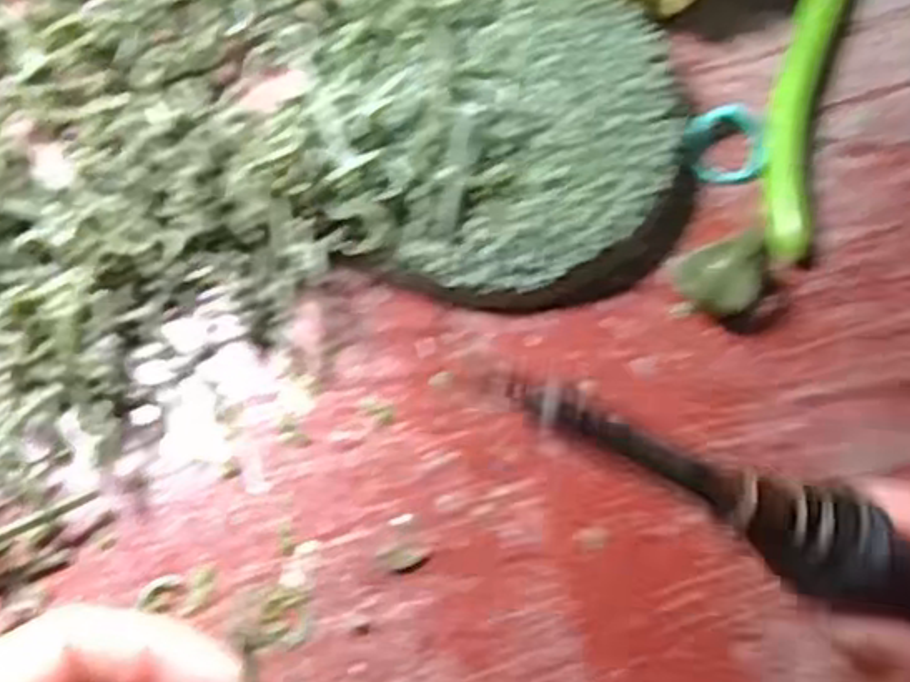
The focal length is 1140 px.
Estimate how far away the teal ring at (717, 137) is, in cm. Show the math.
Endpoints: (722, 104), (722, 187)
Physical size ≈ 2.4 cm
Size in pixels = 187 − 104 = 83 px
Distance = focal length × physical size / size in pixels = 1140 × 2.4 / 83 = 33.0 cm
